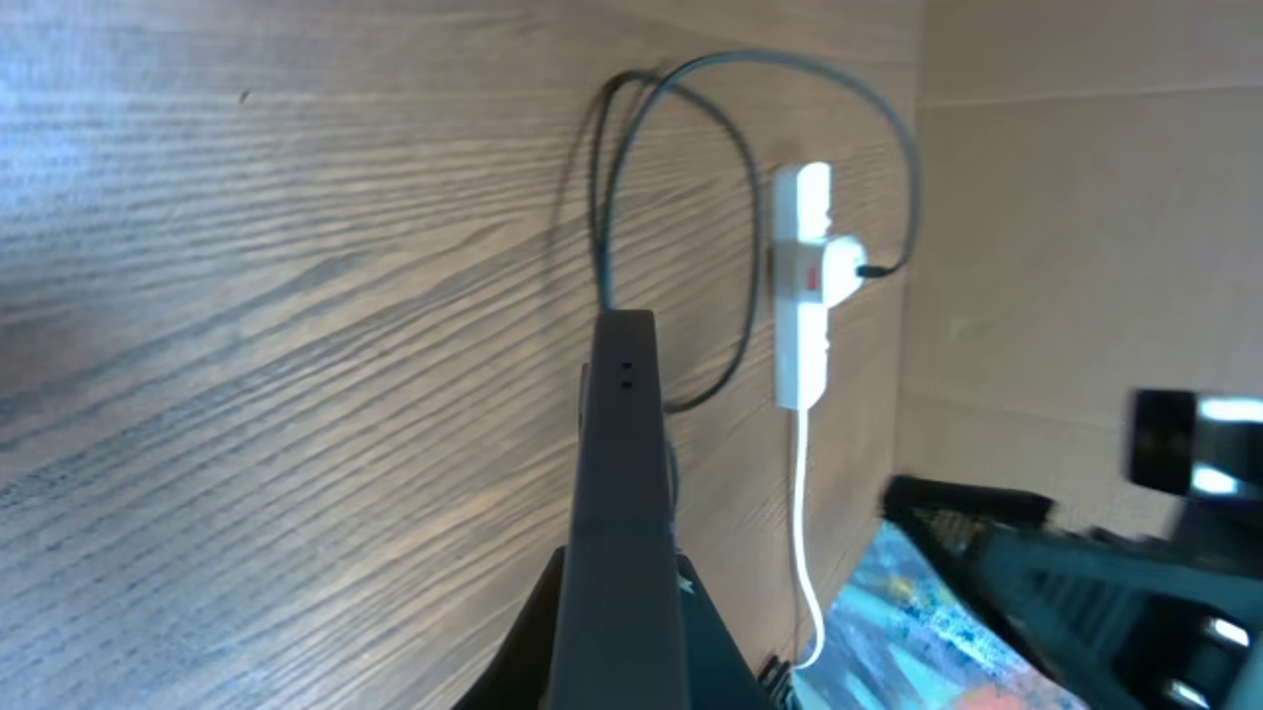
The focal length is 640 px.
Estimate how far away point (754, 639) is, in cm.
61.8
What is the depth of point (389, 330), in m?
0.254
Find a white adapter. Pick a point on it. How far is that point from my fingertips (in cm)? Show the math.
Where the fingertips would meet: at (627, 582), depth ≈ 9.5 cm
White adapter: at (817, 259), depth ≈ 48.7 cm
Forward = object depth − fingertip depth = 48.7 − 9.5 = 39.2 cm
Right of the fingertips ≈ 14.1 cm
Down from the fingertips ≈ -10.7 cm
Distance = √(forward² + right² + down²) = √(39.2² + 14.1² + (-10.7)²) = 43.0 cm
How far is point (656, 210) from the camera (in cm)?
38.5
